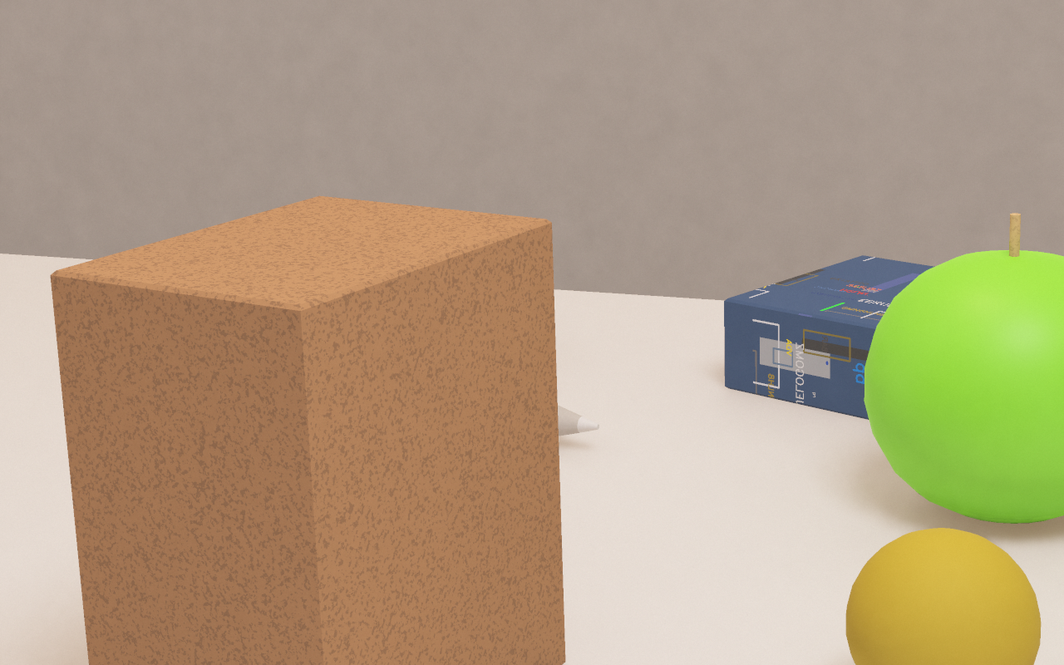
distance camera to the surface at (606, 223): 3.79 metres.
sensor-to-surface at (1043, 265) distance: 0.47 metres.
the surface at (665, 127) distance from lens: 3.69 metres.
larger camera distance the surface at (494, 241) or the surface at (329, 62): The surface at (329, 62).
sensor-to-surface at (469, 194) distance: 3.90 metres.
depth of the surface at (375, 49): 3.91 metres.
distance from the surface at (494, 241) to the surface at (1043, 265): 0.16 metres.
